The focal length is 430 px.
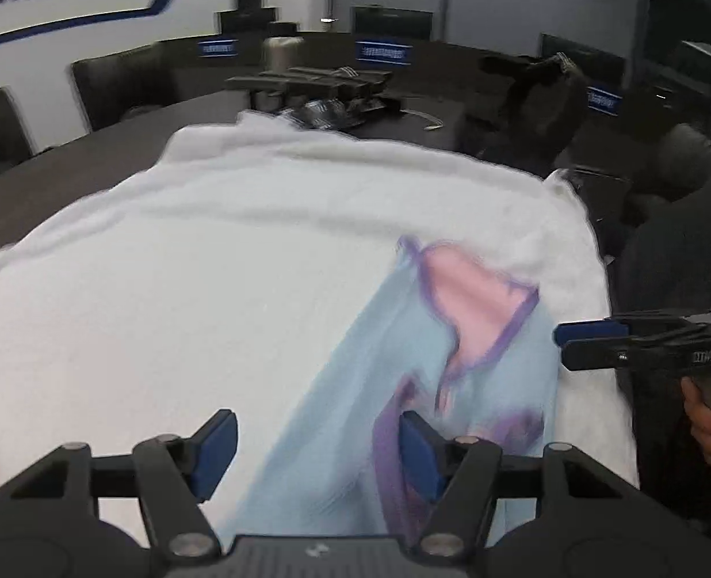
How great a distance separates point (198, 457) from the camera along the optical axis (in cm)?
9.2

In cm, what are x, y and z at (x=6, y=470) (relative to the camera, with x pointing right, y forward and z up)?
(-22.5, 19.0, -11.5)

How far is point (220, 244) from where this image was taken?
43.9 cm

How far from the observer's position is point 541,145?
2.255 feet

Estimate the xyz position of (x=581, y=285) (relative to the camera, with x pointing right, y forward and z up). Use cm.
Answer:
(25.3, 43.2, 0.8)

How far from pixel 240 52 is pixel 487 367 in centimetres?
281.4

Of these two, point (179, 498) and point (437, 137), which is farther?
point (437, 137)

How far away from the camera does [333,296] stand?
376 mm

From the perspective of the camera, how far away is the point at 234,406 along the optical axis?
0.874ft

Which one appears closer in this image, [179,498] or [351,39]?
[179,498]

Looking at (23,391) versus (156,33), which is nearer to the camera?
(23,391)

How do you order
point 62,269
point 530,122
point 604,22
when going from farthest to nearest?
point 604,22 → point 530,122 → point 62,269

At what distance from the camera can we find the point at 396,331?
0.341m

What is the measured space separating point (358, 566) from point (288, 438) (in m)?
0.207

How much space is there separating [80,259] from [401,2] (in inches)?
163.09

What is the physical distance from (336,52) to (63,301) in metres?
2.434

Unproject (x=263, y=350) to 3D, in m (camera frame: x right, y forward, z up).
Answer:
(-0.068, 0.312, -0.046)

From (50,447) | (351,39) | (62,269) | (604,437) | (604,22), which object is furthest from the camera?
(604,22)

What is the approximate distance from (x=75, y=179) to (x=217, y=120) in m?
0.424

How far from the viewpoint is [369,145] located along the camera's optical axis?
693 millimetres

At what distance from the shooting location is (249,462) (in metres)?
0.232

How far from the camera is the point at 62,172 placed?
65.2 centimetres

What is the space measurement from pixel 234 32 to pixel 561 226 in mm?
2950
